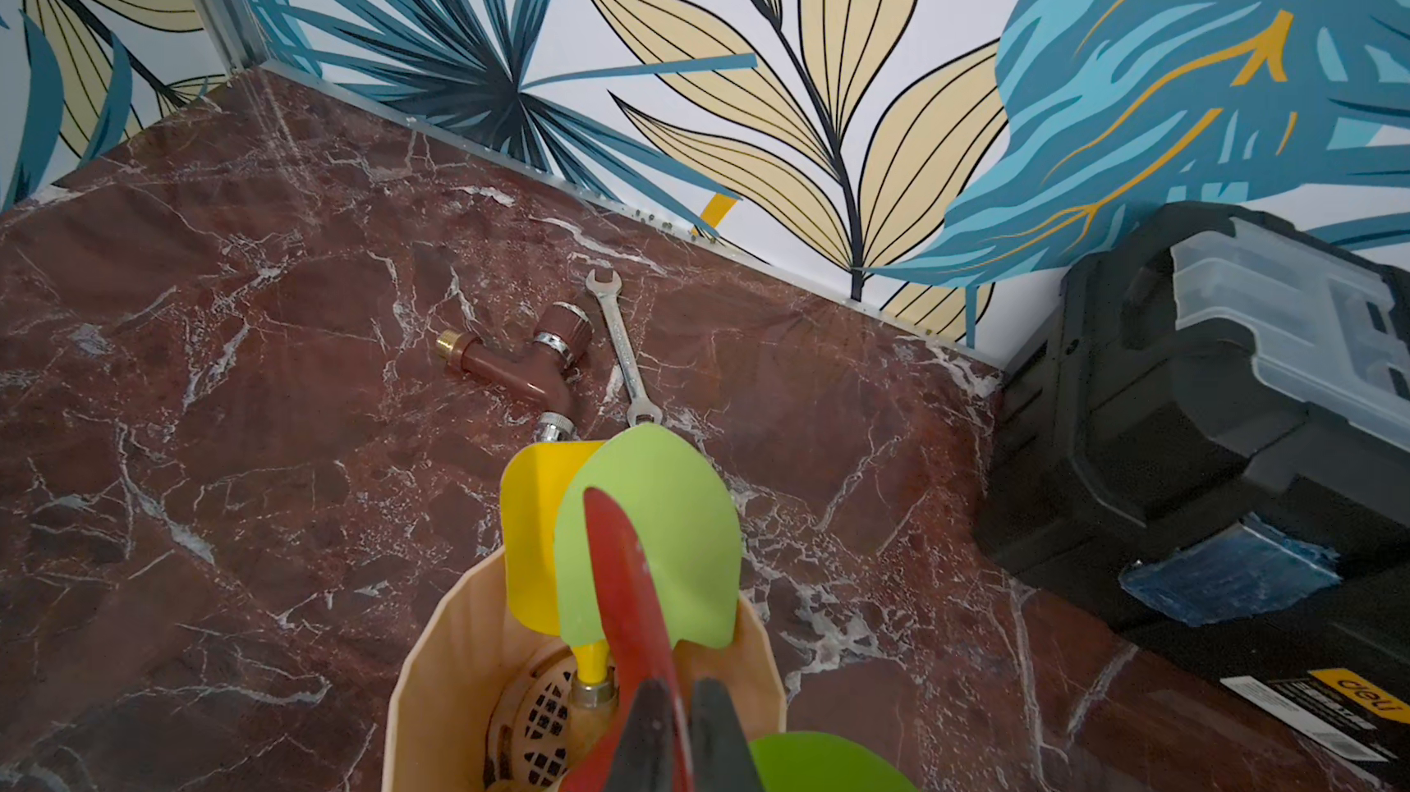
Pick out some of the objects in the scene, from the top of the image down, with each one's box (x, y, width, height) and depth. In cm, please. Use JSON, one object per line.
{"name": "metal wrench", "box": [586, 271, 77, 155], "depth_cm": 40.0}
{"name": "brown pipe fitting", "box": [434, 302, 159, 120], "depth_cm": 38.8}
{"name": "green plastic shovel", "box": [554, 423, 188, 226], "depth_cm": 20.2}
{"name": "yellow plastic shovel", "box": [500, 441, 109, 243], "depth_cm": 20.1}
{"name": "round drain grate", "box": [485, 644, 91, 146], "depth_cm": 26.6}

